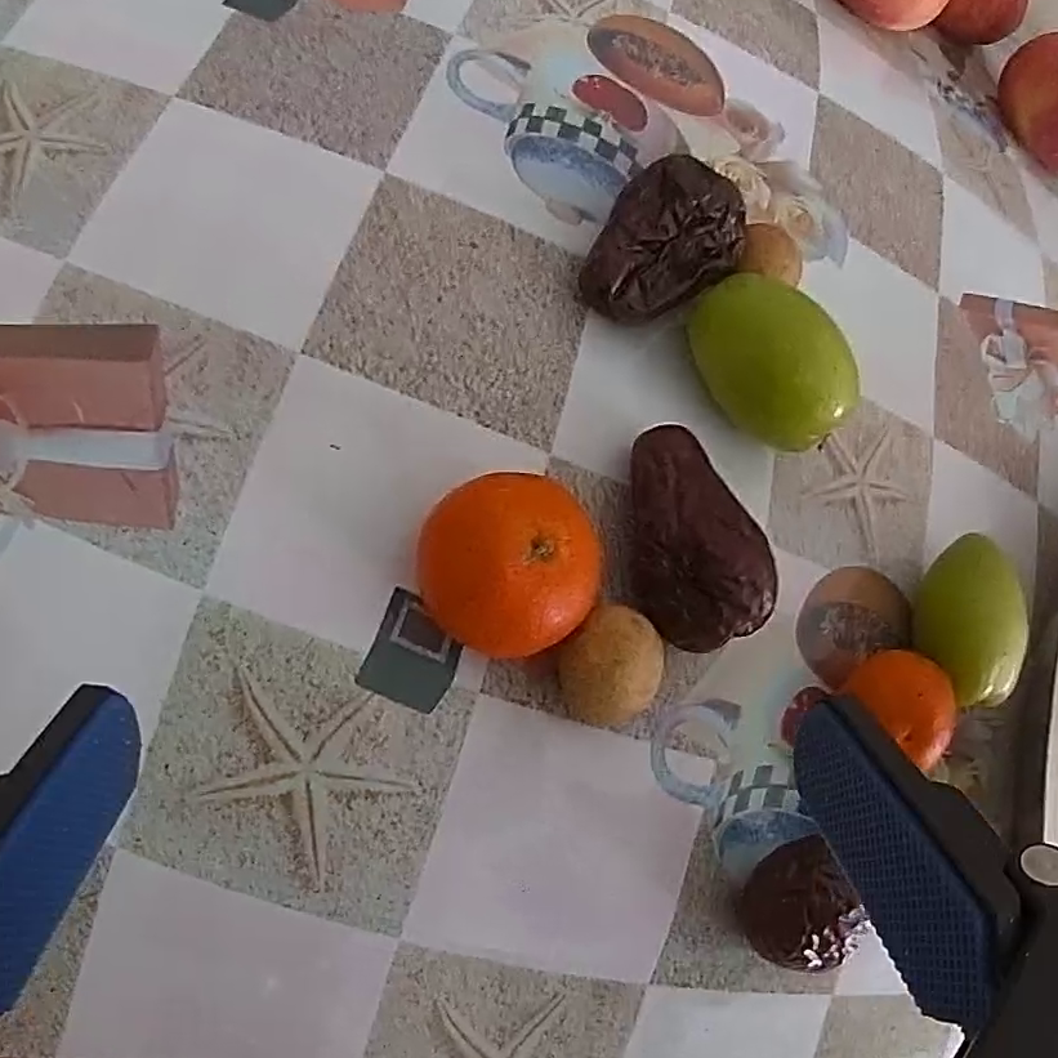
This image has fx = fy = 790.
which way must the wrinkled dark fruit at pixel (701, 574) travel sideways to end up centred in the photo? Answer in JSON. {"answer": "left"}
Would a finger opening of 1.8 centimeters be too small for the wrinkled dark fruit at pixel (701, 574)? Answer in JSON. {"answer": true}
